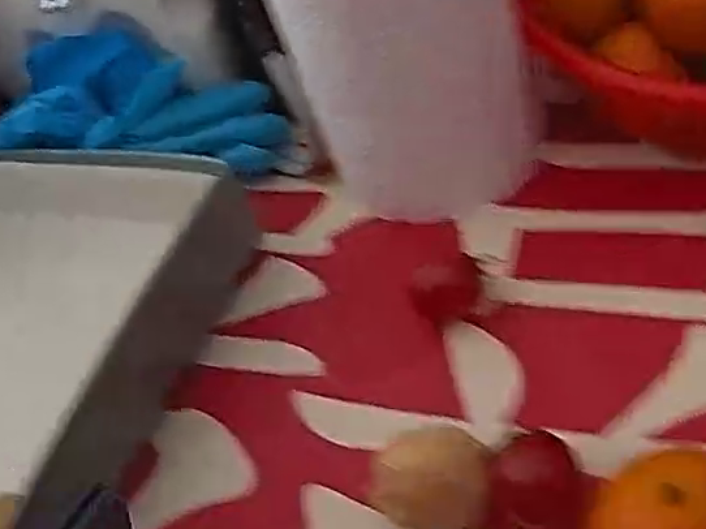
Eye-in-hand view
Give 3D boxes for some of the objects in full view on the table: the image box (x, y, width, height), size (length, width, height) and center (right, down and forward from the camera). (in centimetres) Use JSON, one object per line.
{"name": "red cherry tomato", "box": [408, 253, 77, 74], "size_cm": [2.0, 1.1, 1.8], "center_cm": [2.9, 1.0, 23.4]}

